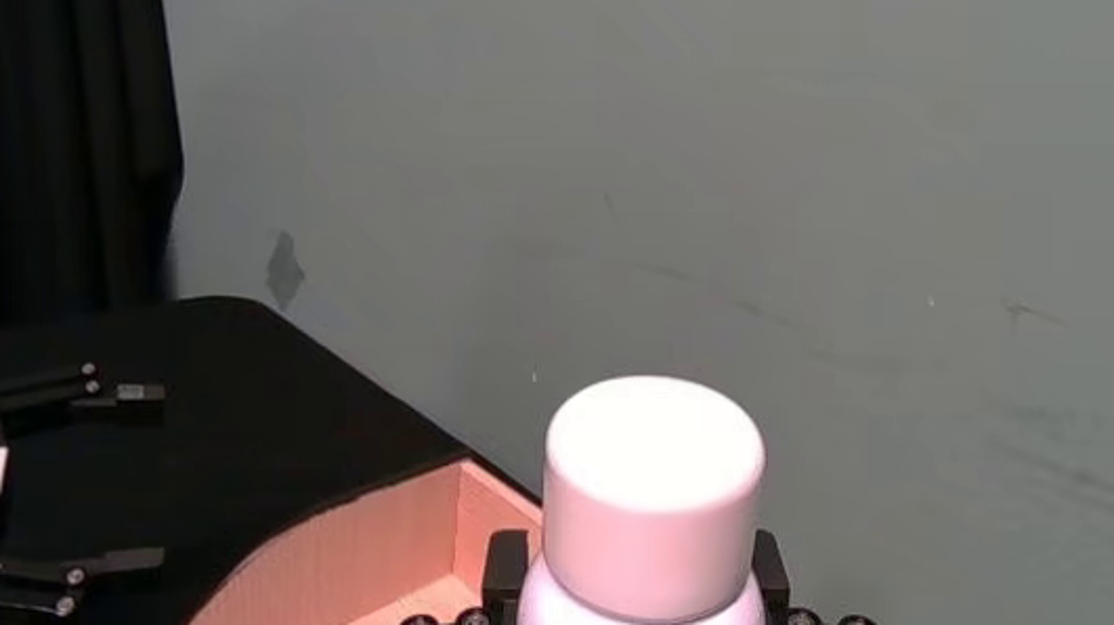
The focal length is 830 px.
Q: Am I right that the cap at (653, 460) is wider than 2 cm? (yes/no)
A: Yes
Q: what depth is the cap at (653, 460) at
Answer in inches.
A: About 4.8 in
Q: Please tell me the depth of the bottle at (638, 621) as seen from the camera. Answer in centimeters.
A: About 12.0 cm
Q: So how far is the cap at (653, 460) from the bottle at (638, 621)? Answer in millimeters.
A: About 24 mm
